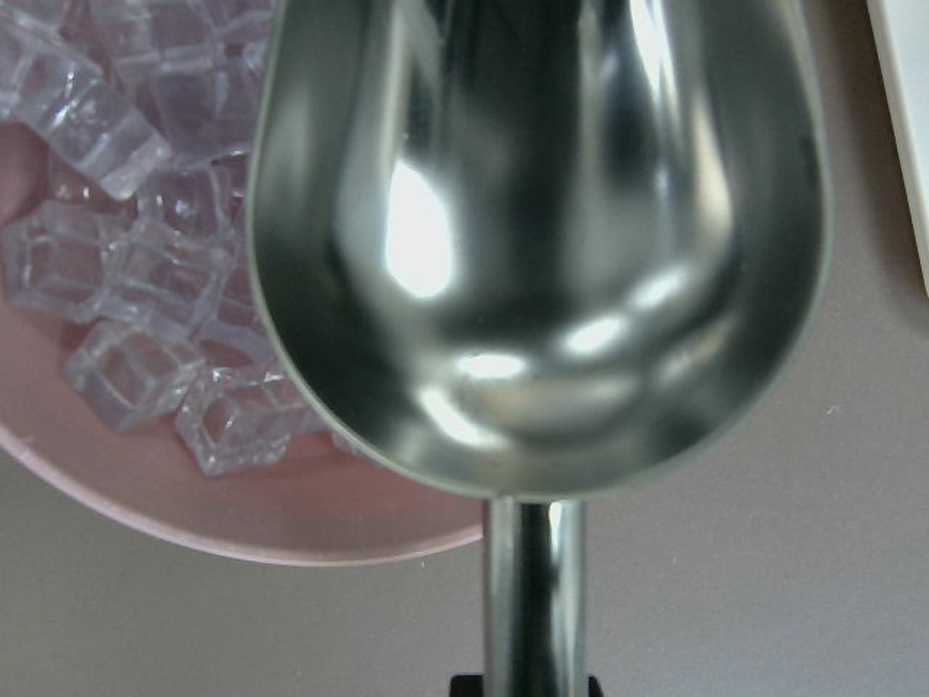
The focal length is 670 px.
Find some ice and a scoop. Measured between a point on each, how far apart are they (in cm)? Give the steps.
Ice: pixel (134, 376), depth ≈ 17.1 cm
Scoop: pixel (540, 238), depth ≈ 13.2 cm
Offset in the image plane ≈ 10.3 cm
Depth offset = 17.1 - 13.2 = 3.9 cm
Total distance = sqrt(offset in the image plane^2 + depth offset^2) = sqrt(10.3^2 + 3.9^2) = 11.0 cm
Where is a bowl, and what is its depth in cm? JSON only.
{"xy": [324, 507], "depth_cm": 17.0}
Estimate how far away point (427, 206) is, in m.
0.134
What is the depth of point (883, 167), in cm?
25.2
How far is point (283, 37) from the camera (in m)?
0.121
